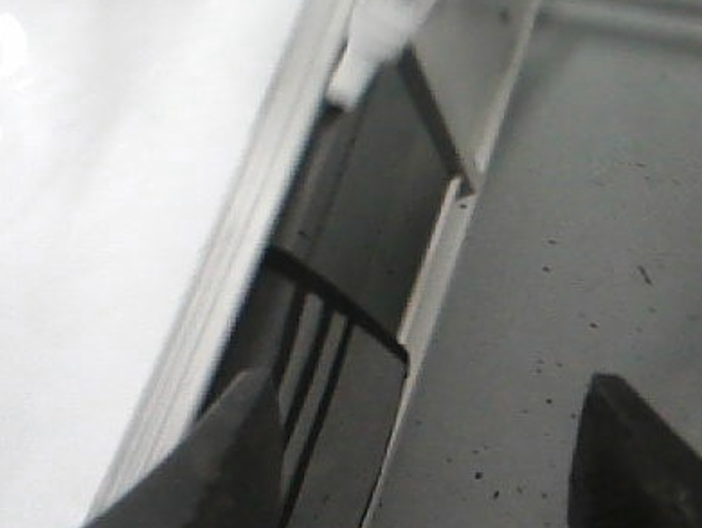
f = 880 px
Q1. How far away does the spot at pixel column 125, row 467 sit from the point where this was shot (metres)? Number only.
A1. 0.300

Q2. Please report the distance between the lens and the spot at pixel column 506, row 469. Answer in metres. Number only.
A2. 1.071

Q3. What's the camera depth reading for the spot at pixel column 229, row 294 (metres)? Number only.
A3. 0.313

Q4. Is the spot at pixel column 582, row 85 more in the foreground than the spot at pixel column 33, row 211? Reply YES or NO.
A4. NO

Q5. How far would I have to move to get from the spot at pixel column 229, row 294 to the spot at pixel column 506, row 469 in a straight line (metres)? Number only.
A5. 0.825

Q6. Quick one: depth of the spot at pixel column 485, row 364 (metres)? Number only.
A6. 1.110

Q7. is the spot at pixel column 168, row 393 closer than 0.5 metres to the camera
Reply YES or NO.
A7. YES

